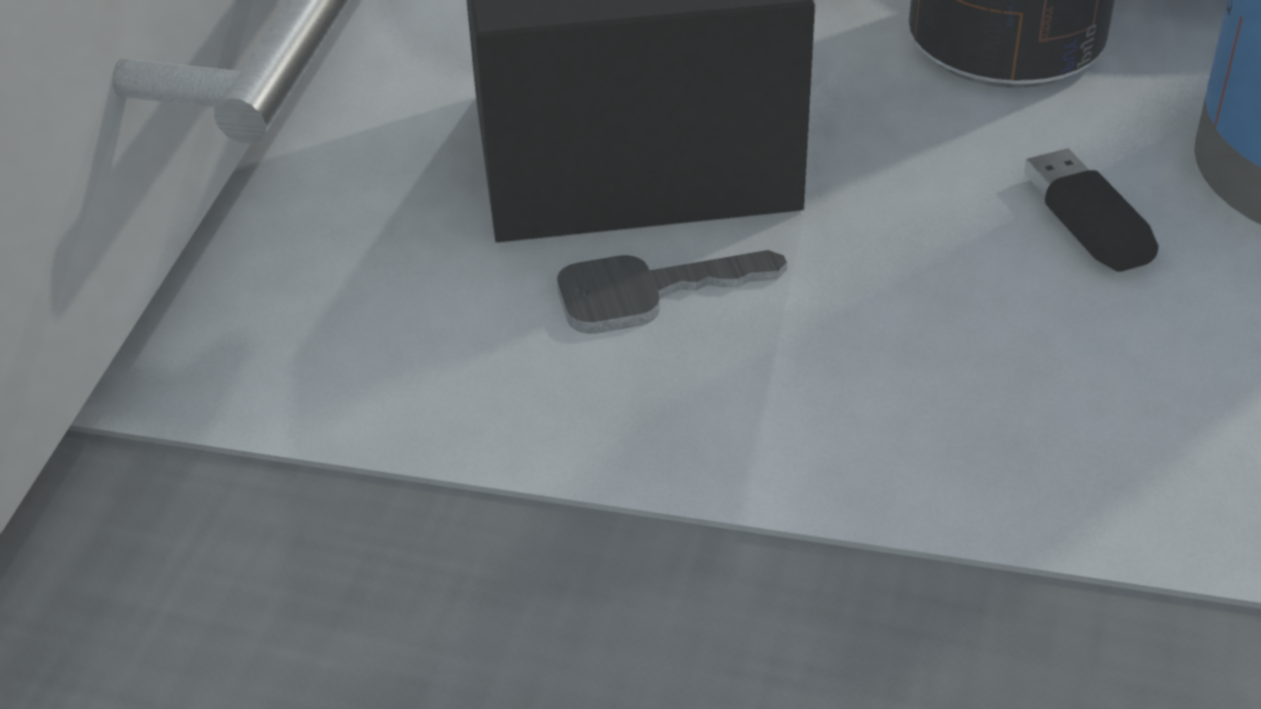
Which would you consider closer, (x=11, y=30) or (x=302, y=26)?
(x=11, y=30)

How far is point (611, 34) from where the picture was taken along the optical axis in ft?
1.282

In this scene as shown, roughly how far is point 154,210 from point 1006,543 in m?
0.195

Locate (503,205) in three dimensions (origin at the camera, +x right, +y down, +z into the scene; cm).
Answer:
(-3.0, -3.5, 41.8)

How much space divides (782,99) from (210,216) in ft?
0.468

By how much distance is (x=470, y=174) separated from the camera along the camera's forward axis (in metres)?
0.447

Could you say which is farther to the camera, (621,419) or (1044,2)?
(1044,2)

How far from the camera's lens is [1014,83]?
1.521 ft

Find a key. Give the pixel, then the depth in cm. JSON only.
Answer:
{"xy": [641, 289], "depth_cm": 40.7}

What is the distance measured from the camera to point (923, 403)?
15.06 inches

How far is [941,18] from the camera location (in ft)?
1.517

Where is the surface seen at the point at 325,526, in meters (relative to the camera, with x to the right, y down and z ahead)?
(-0.062, 0.035, 0.363)

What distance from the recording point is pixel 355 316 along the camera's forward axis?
0.408 metres

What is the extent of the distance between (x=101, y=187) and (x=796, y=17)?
15.3 centimetres

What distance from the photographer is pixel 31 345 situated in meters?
0.345

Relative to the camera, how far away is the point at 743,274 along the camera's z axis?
411 millimetres

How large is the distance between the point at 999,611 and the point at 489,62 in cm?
16.0

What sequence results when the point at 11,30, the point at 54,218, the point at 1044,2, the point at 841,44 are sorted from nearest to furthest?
the point at 11,30
the point at 54,218
the point at 1044,2
the point at 841,44
